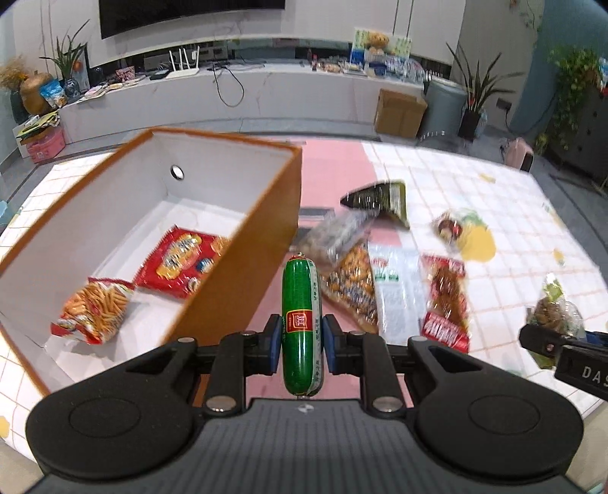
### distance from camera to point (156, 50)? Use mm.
1316 millimetres

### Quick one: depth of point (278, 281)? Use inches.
11.9 inches

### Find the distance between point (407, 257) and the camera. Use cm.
30.0 centimetres

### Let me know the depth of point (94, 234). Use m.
0.270 metres

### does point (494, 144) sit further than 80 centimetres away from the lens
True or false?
true

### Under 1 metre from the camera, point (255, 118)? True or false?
false

